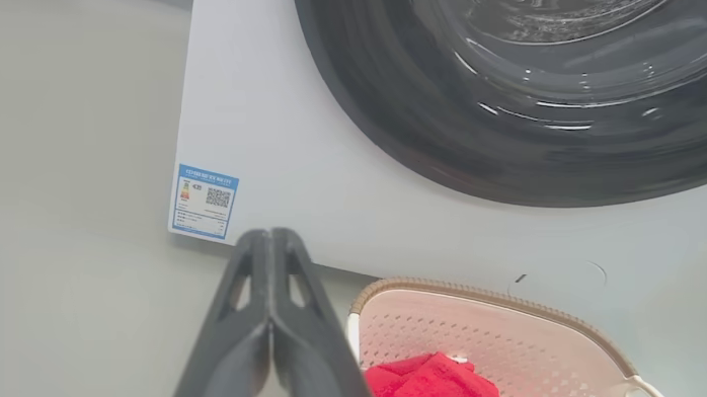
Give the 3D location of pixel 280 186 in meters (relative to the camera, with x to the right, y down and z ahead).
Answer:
(-0.080, -0.012, 0.534)

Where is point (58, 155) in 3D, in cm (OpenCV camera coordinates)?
(-41.3, -6.1, 64.3)

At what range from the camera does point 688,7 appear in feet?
1.321

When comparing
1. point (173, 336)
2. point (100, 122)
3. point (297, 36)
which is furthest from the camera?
point (100, 122)

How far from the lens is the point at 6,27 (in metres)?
0.816

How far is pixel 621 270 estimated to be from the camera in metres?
0.624

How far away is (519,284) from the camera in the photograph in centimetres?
64.5

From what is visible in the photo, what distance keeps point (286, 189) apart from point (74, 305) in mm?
266

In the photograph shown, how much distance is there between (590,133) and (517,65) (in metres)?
0.083

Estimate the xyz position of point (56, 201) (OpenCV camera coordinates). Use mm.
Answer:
(-381, 3, 588)

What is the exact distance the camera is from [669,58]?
410 mm

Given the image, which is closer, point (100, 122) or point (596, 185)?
point (596, 185)

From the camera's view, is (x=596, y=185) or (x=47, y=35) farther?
(x=47, y=35)

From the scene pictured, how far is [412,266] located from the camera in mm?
626

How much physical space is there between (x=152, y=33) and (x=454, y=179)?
0.756 meters

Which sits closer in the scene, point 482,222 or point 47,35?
point 482,222

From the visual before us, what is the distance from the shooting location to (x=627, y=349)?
2.424 feet

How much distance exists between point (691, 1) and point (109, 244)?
0.611 metres

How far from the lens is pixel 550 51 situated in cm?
43.4

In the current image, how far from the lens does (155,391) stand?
1.541ft

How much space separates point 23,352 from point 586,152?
0.556 metres

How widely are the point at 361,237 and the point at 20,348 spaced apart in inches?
15.11

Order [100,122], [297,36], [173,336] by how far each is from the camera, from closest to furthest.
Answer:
[297,36], [173,336], [100,122]
